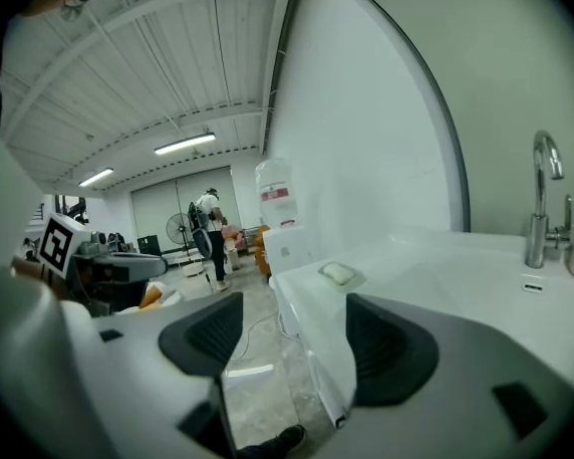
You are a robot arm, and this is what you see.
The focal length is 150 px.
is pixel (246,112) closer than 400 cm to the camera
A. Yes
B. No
A
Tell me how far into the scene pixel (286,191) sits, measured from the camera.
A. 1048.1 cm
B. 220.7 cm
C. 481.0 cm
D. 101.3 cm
D
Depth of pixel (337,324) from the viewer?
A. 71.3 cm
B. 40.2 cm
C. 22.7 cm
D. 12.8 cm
C
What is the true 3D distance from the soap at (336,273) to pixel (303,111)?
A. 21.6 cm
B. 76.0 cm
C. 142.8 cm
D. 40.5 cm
C
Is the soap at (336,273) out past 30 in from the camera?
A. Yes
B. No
B
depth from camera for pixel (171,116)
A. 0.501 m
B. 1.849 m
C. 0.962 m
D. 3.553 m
B
